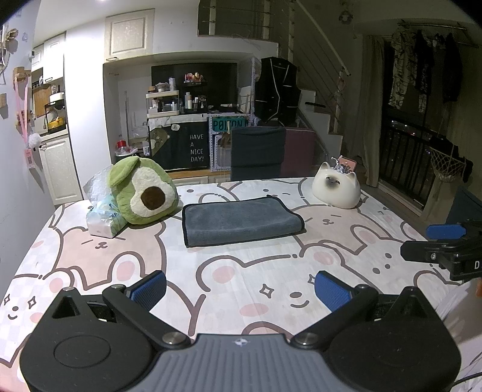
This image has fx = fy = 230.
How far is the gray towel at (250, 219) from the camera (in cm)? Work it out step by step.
True size ≈ 29.2 cm
Opposite edges: (182, 227), (297, 214)
Size in pixels = √((297 − 182)² + (227 − 214)²) = 116 px
Distance from the camera = focal length × true size / size in pixels = 230 × 29.2 / 116 = 57.9 cm
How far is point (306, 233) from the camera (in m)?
0.55
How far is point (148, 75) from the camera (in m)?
1.90
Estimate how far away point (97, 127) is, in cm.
167.3
